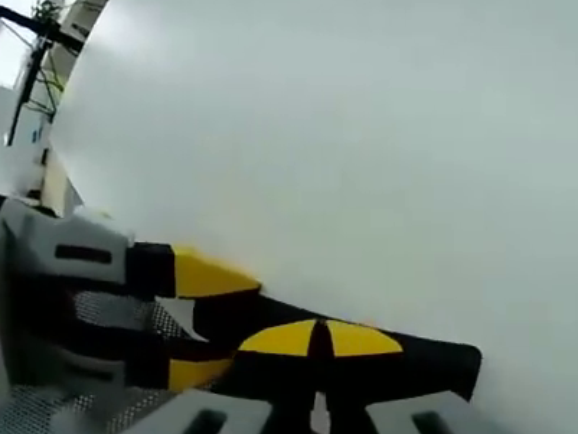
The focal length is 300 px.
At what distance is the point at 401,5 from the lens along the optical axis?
0.446ft

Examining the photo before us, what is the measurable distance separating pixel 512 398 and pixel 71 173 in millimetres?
531

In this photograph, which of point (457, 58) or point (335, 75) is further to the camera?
point (335, 75)

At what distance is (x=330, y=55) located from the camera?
0.157m

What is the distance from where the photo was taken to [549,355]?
8.6cm

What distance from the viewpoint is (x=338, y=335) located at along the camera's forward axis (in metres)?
0.101

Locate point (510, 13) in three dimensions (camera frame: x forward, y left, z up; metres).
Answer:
(0.102, -0.116, 0.107)

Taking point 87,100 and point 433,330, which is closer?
point 433,330

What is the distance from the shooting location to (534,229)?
97 millimetres

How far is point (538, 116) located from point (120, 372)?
23.1 centimetres

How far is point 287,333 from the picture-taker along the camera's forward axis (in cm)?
10.2

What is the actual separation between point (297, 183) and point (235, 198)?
4.3cm

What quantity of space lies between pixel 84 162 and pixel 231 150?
0.287 metres

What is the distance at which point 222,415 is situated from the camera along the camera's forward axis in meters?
0.058

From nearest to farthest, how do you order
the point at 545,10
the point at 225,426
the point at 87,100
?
the point at 225,426 < the point at 545,10 < the point at 87,100

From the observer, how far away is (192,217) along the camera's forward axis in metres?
0.201

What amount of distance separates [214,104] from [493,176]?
18.3 centimetres

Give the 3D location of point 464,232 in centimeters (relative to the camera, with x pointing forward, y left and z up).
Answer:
(11.4, -7.4, -0.8)

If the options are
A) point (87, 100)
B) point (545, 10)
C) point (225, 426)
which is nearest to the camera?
point (225, 426)

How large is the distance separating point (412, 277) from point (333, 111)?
0.305 feet

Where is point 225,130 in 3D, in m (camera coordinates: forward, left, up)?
(0.193, 0.043, 0.056)

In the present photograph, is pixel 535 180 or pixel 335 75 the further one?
pixel 335 75

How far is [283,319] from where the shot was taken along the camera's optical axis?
0.148m
